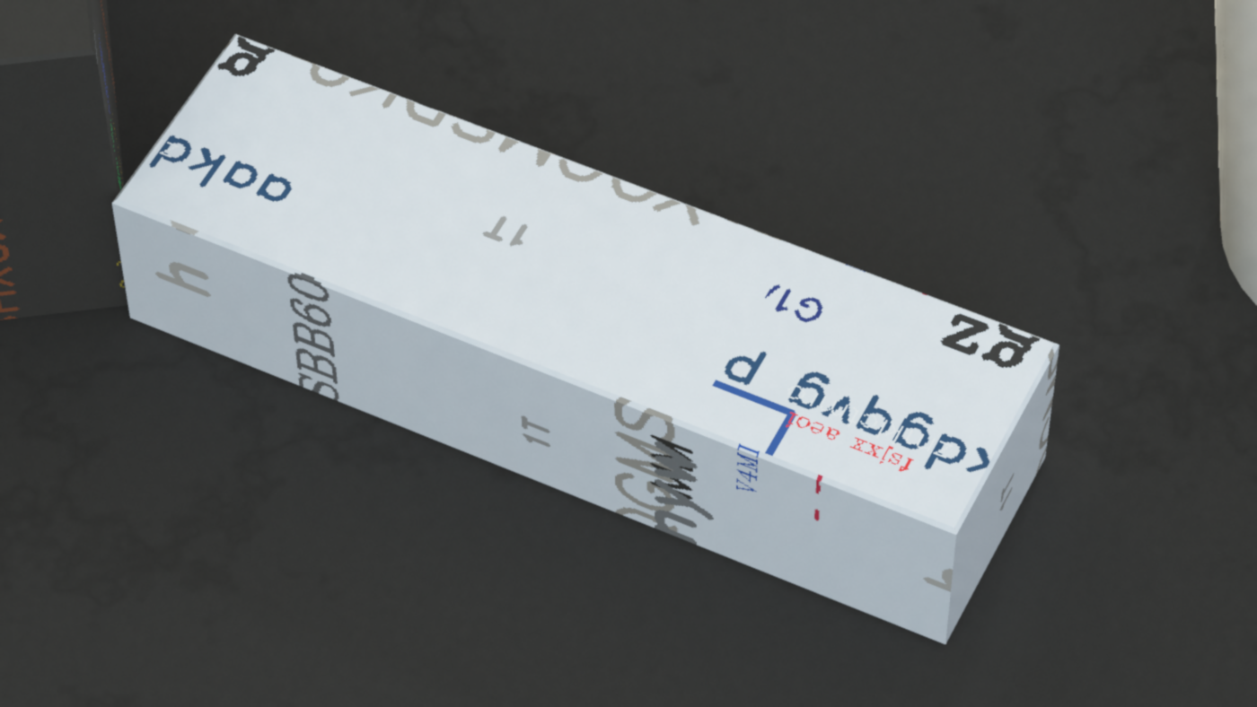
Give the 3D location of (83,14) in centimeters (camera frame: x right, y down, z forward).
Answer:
(-10.1, -6.3, 79.1)

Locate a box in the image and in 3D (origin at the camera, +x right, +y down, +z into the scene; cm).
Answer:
[589, 334], at (-0.7, -0.4, 79.5)

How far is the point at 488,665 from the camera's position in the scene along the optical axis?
79.5 centimetres

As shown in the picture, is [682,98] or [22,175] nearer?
[22,175]

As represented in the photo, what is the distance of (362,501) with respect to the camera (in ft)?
2.684

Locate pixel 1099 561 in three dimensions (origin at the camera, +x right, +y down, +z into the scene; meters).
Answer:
(0.089, 0.039, 0.809)

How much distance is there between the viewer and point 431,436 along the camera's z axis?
82.5cm

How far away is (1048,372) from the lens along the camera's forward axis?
794mm

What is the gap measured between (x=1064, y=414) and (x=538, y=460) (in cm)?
10.4

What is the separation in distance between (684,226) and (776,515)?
0.060 metres

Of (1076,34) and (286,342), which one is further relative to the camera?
(1076,34)

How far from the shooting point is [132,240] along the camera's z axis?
32.38 inches

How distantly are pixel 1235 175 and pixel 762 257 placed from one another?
9.5 cm

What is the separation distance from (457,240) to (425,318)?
0.019 meters

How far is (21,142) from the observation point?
0.803 meters

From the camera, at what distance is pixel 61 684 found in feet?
2.603

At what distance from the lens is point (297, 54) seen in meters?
0.887
